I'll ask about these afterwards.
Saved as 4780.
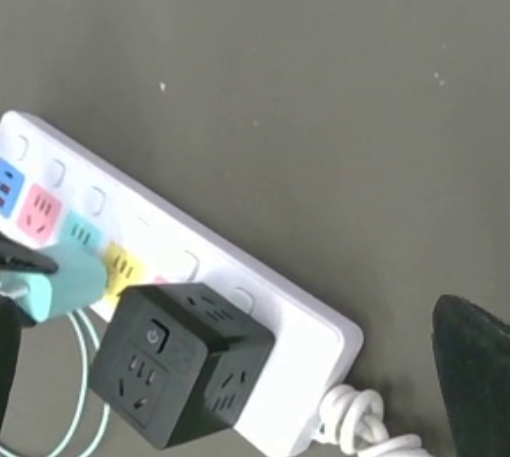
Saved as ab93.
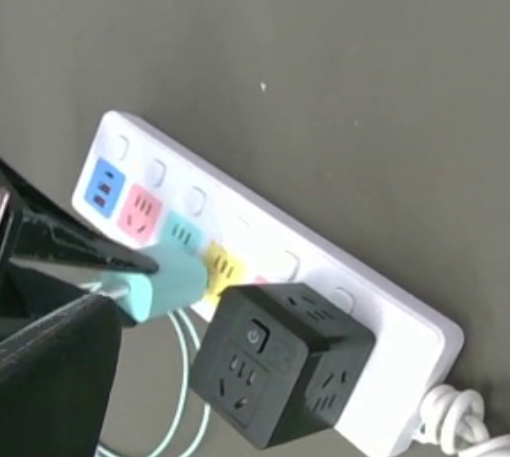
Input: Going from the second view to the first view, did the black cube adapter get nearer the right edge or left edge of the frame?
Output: left edge
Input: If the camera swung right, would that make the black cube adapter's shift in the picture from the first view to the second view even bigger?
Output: no
